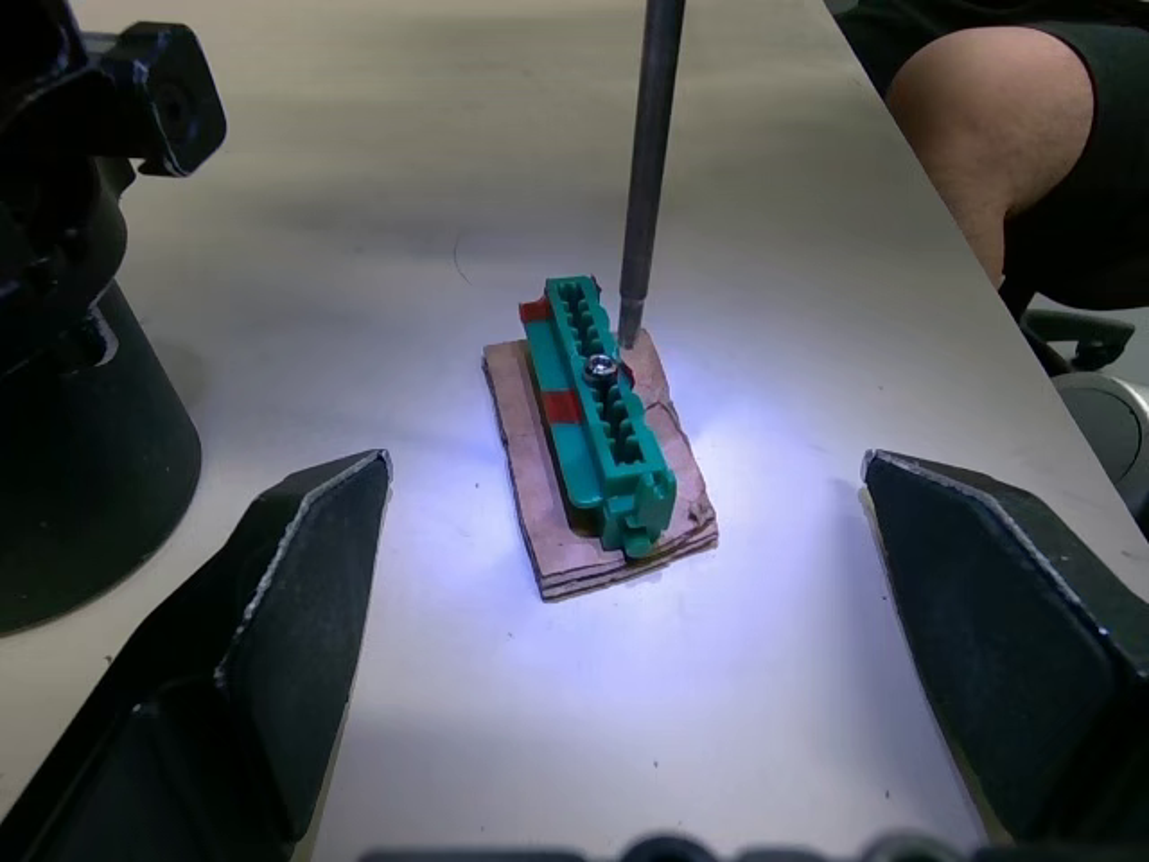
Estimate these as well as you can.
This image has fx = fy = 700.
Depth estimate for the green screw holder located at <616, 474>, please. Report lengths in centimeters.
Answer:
9
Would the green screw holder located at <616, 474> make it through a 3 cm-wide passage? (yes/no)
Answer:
yes
